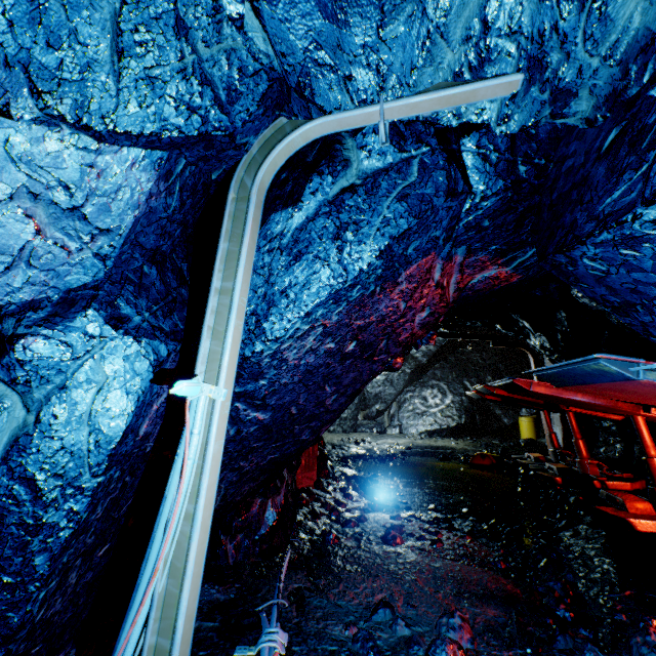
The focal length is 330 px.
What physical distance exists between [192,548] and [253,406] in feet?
3.66

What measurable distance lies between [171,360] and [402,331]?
6.26ft

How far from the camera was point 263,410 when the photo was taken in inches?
109

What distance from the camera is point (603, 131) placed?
1768mm

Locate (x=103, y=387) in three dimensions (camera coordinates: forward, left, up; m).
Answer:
(1.90, 1.31, -0.35)

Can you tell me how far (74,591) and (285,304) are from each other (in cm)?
234

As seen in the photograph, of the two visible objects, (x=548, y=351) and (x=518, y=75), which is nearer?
(x=518, y=75)

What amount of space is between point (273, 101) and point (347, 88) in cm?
46

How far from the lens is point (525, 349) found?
11641 mm

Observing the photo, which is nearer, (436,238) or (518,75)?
(518,75)

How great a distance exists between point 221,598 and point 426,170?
13.6ft

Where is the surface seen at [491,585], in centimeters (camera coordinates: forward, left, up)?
(351, -175, -276)

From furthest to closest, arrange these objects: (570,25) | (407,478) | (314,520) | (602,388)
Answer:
1. (407,478)
2. (314,520)
3. (602,388)
4. (570,25)

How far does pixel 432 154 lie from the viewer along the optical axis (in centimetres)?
215

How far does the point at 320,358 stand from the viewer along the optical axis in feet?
8.63

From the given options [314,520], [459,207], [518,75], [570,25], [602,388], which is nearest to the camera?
[570,25]

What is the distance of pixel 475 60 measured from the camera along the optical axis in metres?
1.74

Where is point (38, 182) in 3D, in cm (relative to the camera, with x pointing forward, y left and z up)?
(157, 138, 69)

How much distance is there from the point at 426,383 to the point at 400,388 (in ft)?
4.84

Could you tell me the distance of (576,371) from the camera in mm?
3535

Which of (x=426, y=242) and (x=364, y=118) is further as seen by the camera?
(x=426, y=242)

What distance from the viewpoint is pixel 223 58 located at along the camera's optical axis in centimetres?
171

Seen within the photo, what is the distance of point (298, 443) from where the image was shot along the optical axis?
341cm
